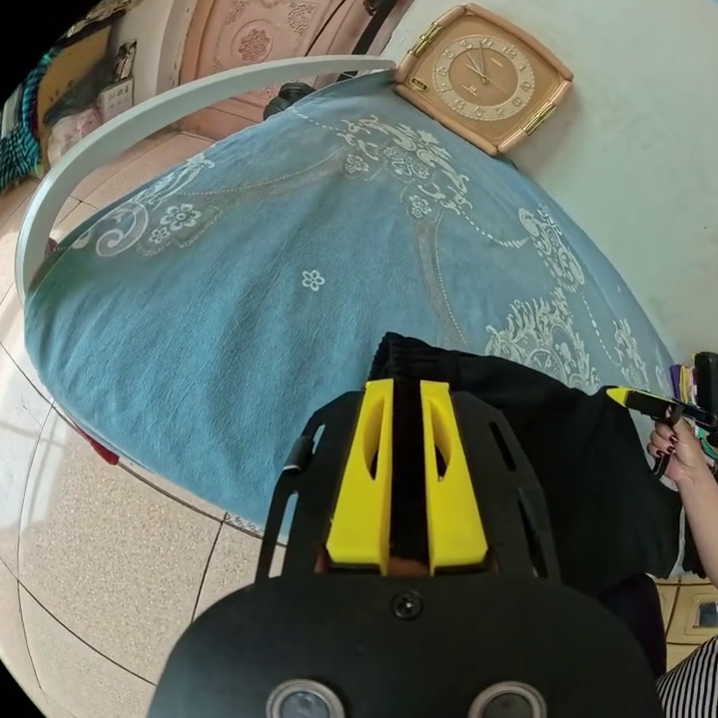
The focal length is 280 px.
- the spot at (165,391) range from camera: 0.201 meters
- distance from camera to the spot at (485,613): 0.036 meters
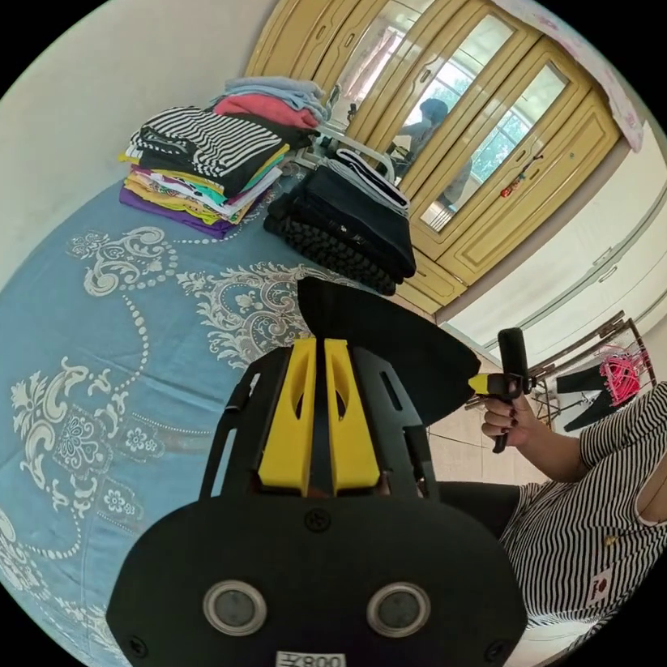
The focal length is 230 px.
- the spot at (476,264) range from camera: 1.410 meters
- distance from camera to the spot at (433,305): 1.788 meters
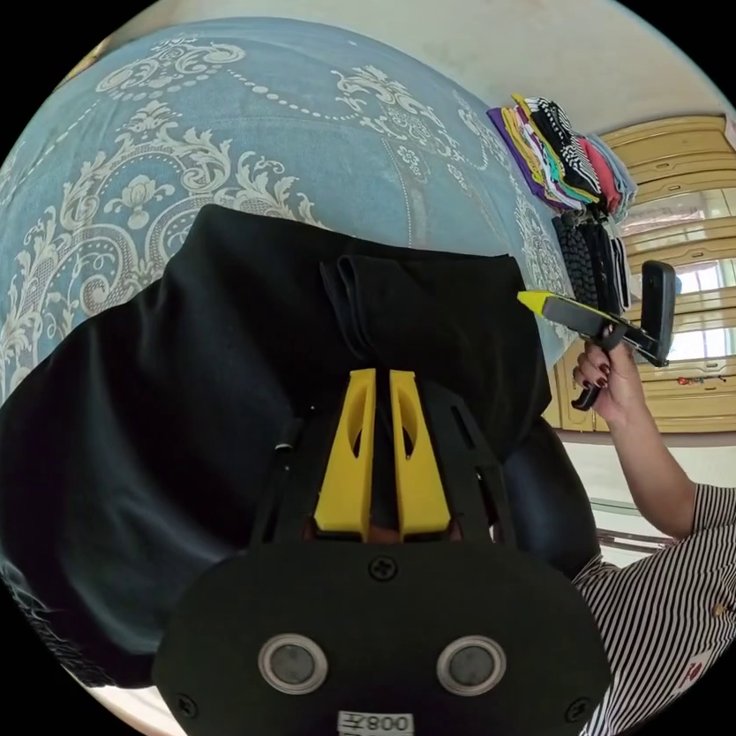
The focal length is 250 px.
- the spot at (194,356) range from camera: 0.143 meters
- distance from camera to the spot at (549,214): 0.660 meters
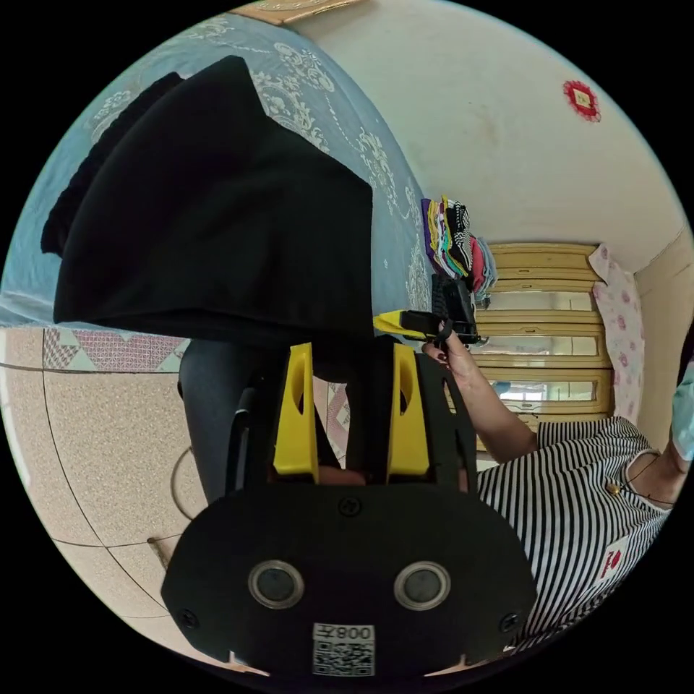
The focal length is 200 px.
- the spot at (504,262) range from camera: 1.398 meters
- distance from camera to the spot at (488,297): 1.530 meters
